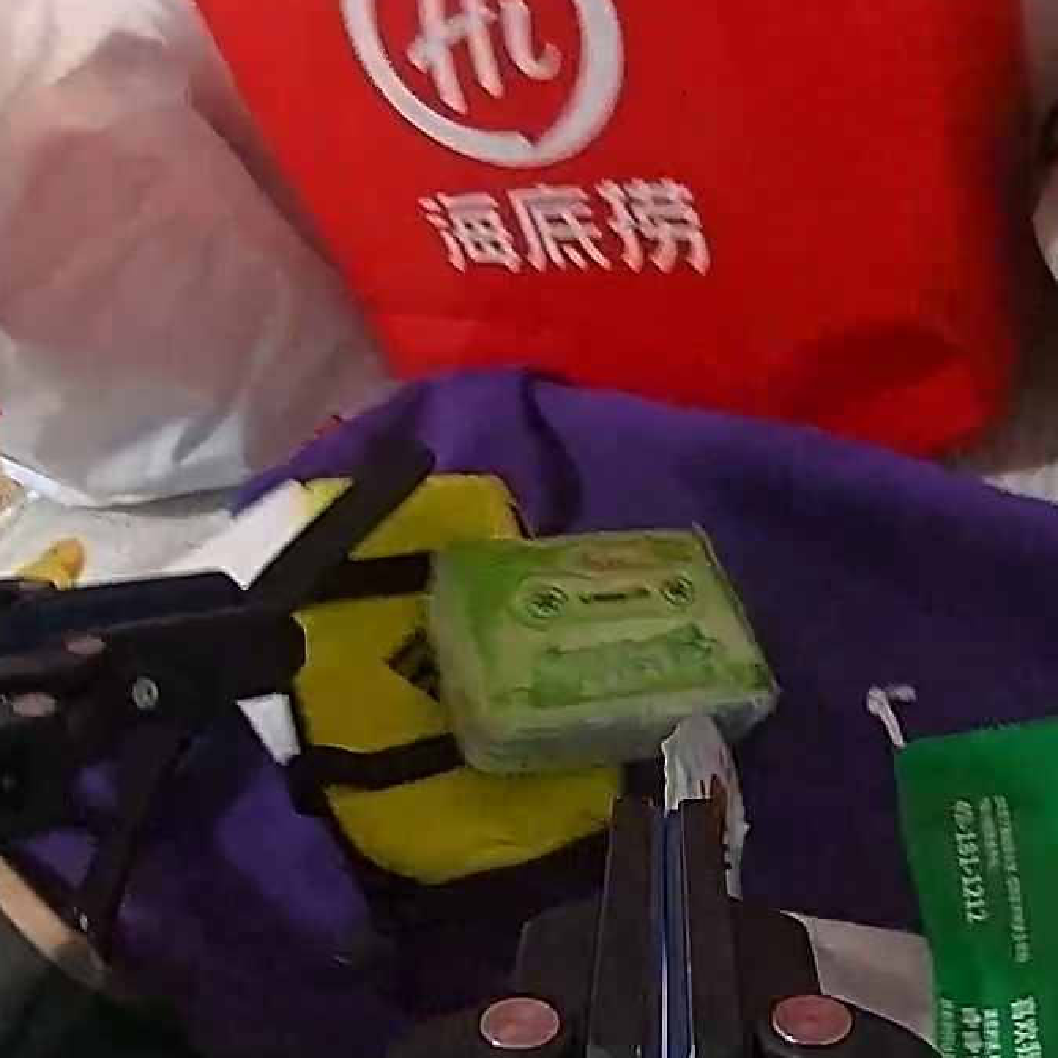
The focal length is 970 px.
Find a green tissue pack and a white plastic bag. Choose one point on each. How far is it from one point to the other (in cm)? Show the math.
Green tissue pack: pixel (576, 648), depth ≈ 21.4 cm
White plastic bag: pixel (24, 201), depth ≈ 27.0 cm
Gap across the image ≈ 25.4 cm
Depth gap = 27.0 − 21.4 = 5.6 cm
Total distance = √(gap across the image² + depth gap²) = √(25.4² + 5.6²) = 26.0 cm
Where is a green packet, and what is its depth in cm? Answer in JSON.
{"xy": [1049, 855], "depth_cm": 16.1}
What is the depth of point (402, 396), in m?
0.328
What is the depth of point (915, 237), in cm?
22.1
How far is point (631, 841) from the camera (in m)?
0.113
